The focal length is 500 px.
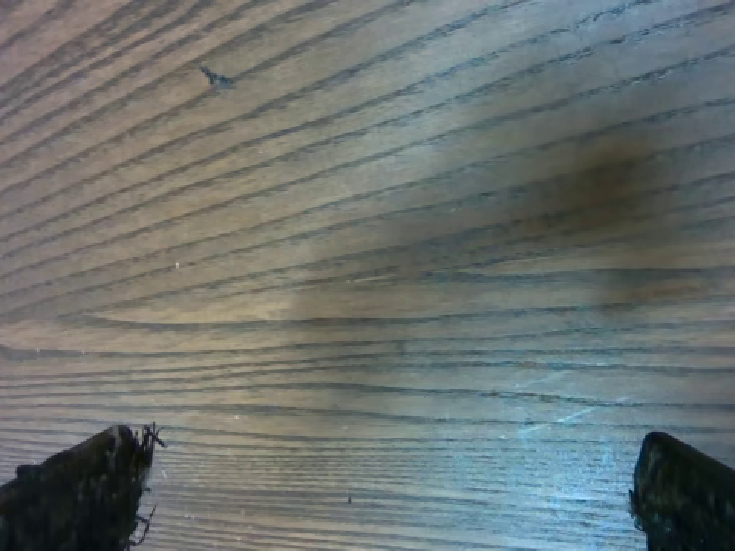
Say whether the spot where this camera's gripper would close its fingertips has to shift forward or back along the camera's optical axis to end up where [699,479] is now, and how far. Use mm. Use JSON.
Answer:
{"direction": "back", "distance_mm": 21}

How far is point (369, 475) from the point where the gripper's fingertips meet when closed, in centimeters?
7.6

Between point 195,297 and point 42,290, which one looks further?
point 42,290

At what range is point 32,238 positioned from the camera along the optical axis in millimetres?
187

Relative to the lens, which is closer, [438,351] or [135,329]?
[438,351]

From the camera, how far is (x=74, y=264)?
0.602 ft

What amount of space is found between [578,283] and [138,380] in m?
0.157

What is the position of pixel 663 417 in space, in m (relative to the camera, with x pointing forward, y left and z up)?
(0.125, -0.078, -0.037)

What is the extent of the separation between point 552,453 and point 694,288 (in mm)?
60

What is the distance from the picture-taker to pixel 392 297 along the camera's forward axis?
143 millimetres

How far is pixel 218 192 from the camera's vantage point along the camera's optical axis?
15.4cm

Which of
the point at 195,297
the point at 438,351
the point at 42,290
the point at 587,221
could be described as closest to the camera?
the point at 587,221

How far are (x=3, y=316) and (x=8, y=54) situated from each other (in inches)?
3.93

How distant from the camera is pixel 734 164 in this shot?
0.344 feet

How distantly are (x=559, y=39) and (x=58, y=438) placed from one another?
236mm

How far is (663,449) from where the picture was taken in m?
0.084

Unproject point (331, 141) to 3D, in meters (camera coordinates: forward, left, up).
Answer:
(0.137, 0.010, 0.037)

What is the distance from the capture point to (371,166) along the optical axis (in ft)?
0.442

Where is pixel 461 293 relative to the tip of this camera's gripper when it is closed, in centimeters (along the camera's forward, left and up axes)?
(4.1, -2.0, 3.0)

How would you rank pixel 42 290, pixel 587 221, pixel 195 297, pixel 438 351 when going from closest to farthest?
pixel 587 221, pixel 438 351, pixel 195 297, pixel 42 290

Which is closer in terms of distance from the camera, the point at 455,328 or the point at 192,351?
the point at 455,328

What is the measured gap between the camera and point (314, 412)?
16.4 cm

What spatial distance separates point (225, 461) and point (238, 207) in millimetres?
95

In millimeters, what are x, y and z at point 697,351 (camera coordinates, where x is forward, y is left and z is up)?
(118, -82, -19)

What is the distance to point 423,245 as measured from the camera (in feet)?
0.446

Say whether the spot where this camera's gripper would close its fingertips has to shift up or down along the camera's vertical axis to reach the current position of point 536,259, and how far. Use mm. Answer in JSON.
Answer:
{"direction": "up", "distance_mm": 39}

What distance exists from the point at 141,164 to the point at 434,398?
0.117 meters
